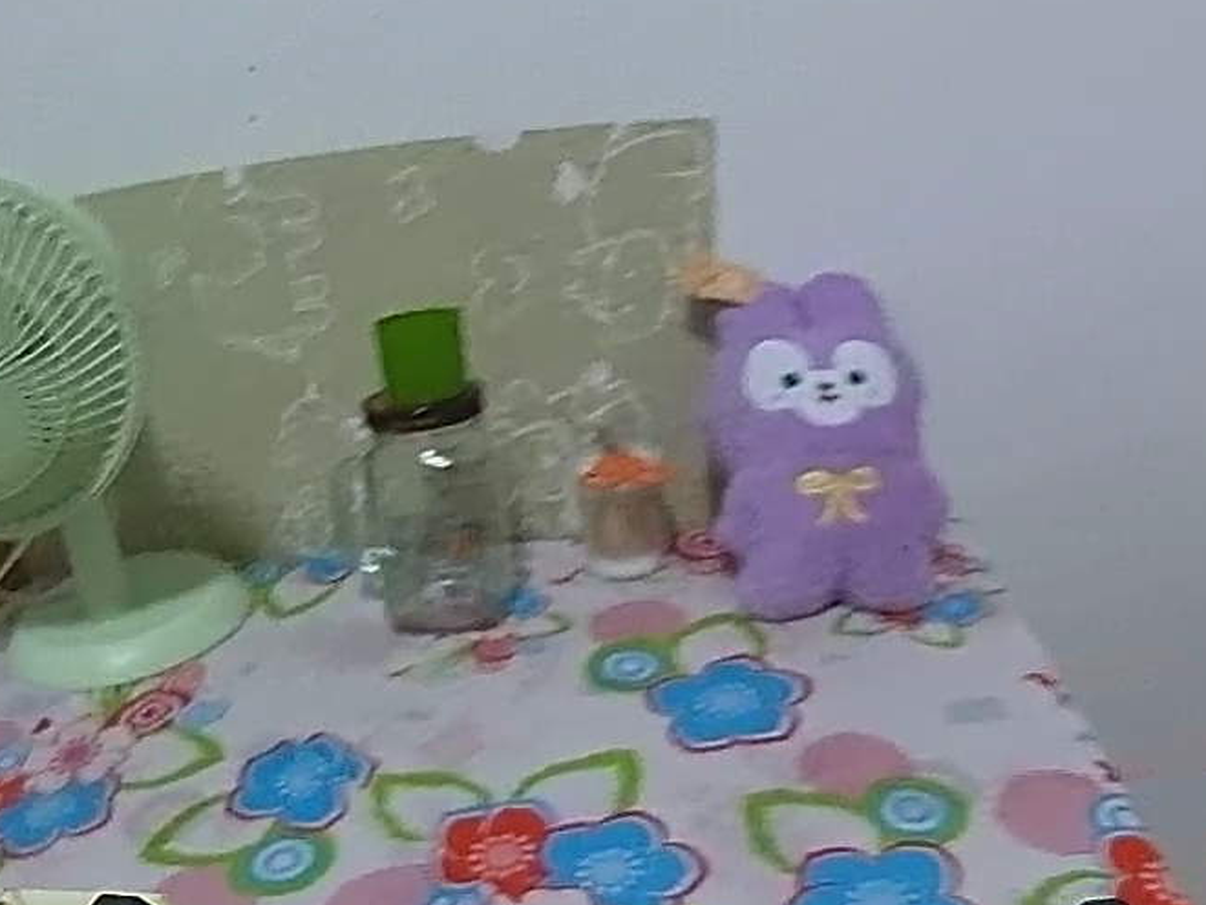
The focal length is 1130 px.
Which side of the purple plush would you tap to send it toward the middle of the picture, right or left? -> right
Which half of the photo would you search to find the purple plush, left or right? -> right
